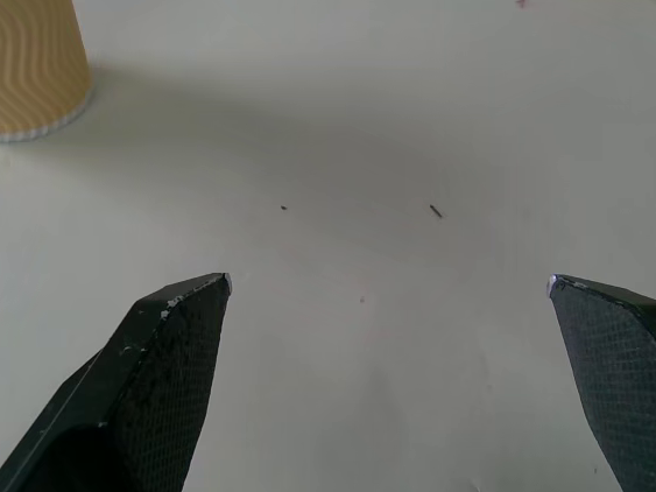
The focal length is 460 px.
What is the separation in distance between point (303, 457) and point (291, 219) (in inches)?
3.09

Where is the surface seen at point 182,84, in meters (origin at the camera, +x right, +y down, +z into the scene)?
(-0.060, -0.067, 0.194)

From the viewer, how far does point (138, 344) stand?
0.217 feet

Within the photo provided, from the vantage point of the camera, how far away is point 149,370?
0.211 ft

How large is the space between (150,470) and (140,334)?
19mm

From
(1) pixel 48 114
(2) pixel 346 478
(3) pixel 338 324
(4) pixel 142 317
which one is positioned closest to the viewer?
(4) pixel 142 317

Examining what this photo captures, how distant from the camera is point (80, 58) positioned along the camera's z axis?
7.04 inches

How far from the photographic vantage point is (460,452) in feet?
0.41

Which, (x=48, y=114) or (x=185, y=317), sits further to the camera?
(x=48, y=114)

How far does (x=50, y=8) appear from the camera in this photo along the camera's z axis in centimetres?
15.6

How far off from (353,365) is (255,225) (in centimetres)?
5.8

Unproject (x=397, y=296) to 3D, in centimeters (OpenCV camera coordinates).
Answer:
(2.3, 1.7, 15.2)

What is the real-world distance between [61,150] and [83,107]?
0.02 m

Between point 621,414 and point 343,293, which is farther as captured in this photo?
point 343,293

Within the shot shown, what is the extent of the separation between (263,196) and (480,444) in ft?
0.35

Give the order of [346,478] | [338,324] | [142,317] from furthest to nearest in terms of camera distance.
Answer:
[338,324] > [346,478] > [142,317]

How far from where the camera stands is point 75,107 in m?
0.18

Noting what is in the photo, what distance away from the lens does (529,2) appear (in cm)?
25.5

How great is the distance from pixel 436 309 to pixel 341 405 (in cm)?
4.5

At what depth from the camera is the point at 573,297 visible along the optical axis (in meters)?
0.09

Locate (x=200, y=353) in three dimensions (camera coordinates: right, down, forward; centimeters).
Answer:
(-2.3, 1.9, 8.3)

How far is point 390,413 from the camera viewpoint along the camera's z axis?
0.13 m

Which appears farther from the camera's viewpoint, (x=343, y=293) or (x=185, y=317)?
(x=343, y=293)
